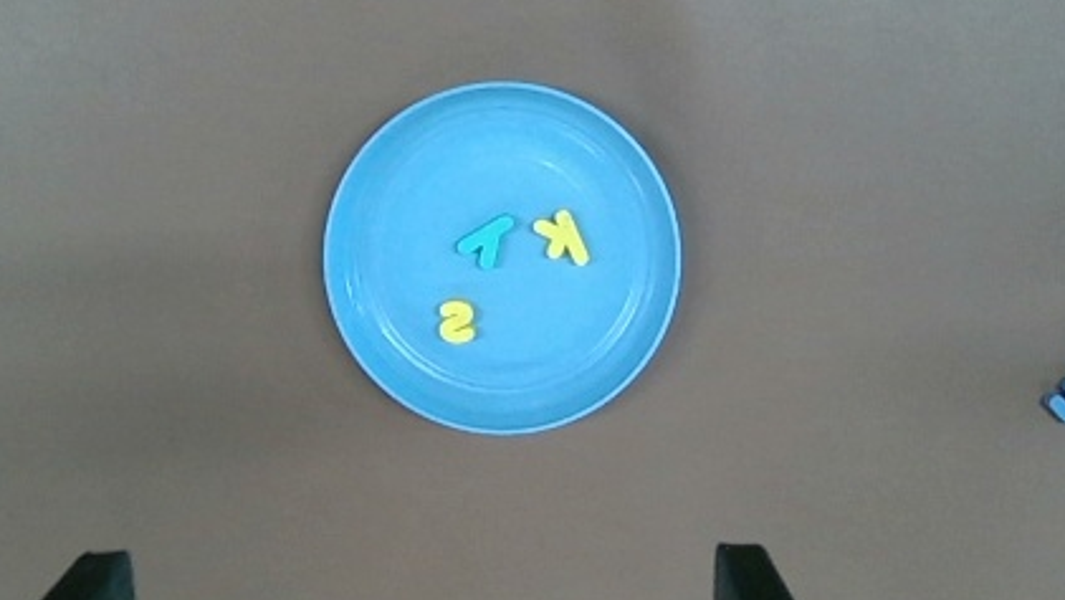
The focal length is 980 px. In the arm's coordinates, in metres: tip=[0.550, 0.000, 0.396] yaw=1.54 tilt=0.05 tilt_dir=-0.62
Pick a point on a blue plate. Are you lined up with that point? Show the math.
Blue plate: at (507, 259)
Going straight down, the gripper lands at: (493, 215)
Gap right in the image ≈ 0.008 m
Gap up in the image ≈ -0.026 m
Image right, in the arm's axes = (cos(yaw), sin(yaw)) = (cos(1.54), sin(1.54)) = (0.031, 1.000)
Image up, in the arm's axes = (-sin(yaw), cos(yaw)) = (-1.000, 0.031)
Move = gap right × image right + gap up × image up = 0.008 × (0.031, 1.000) + (-0.026) × (-1.000, 0.031) = (0.026, 0.007) m
New position = tip + move = (0.550, 0.000) + (0.026, 0.007) = (0.576, 0.007) m
Length of the move = √(0.026² + 0.007²) = 0.027 m
Lined up (within 0.02 m)? 0.027 ≥ 0.02, so no
